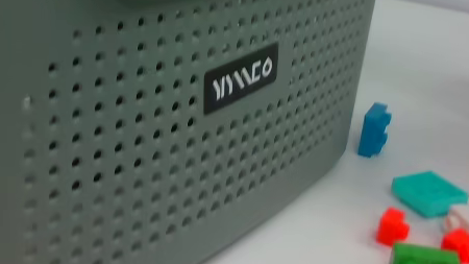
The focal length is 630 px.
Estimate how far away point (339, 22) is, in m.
0.368
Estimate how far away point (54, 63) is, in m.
0.222
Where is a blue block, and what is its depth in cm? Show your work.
Position in the image: (373, 127)
Opposite edges: (369, 156), (380, 103)
Size in pixels = √((380 - 369)² + (156 - 103)²) = 54 px
Actual size ≈ 4.0 cm
Distance = focal length × actual size / size in pixels = 630 × 4.0 / 54 = 46.7 cm
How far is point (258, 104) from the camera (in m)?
0.318
